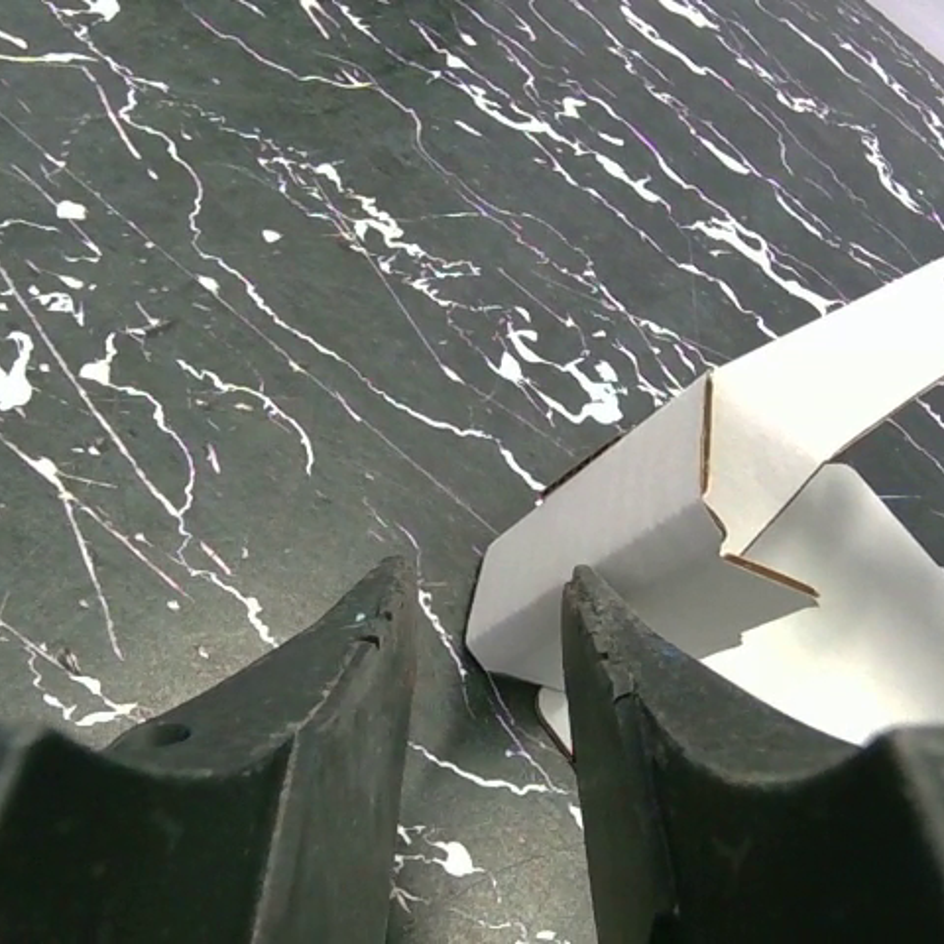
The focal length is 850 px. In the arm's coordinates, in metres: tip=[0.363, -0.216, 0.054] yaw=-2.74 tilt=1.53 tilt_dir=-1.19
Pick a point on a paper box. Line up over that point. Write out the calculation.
Paper box: at (842, 608)
Going straight down, the gripper lands at: (408, 669)
Error right in the image ~ 0.128 m
Error up in the image ~ 0.041 m
Image right, in the arm's axes = (cos(yaw), sin(yaw)) = (cos(-2.74), sin(-2.74)) = (-0.920, -0.391)
Image up, in the arm's axes = (-sin(yaw), cos(yaw)) = (0.391, -0.920)
Move = error right * image right + error up * image up = 0.128 * (-0.920, -0.391) + 0.041 * (0.391, -0.920) = (-0.102, -0.088) m
Goal = tip + move = (0.363, -0.216) + (-0.102, -0.088) = (0.261, -0.304) m
Length of the move = sqrt((-0.102)**2 + (-0.088)**2) = 0.135 m
Lined up already (within 0.02 m)? 0.135 >= 0.02, so no
